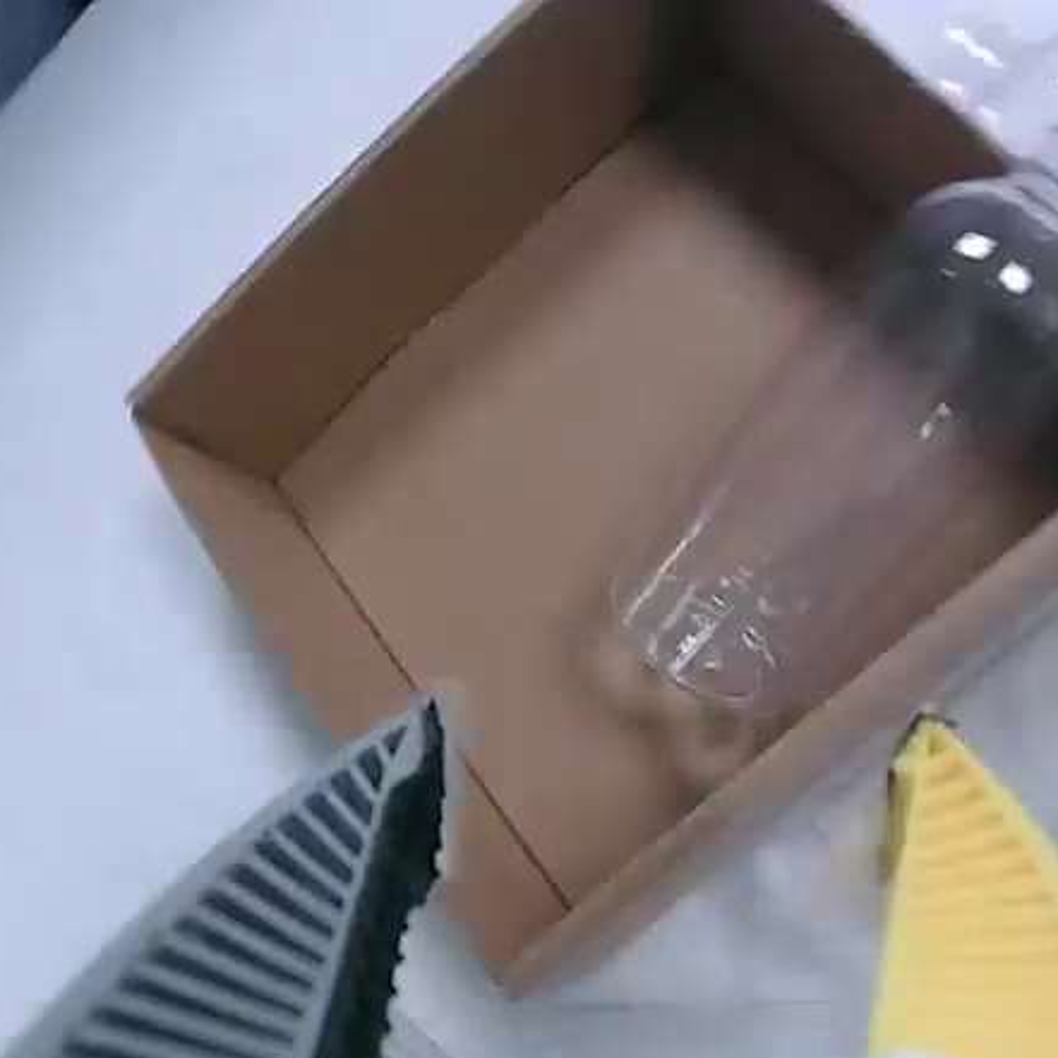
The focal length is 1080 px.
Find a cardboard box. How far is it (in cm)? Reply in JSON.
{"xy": [423, 430], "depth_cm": 27.2}
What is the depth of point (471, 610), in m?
0.255
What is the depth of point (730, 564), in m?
0.233
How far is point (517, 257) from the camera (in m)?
0.274
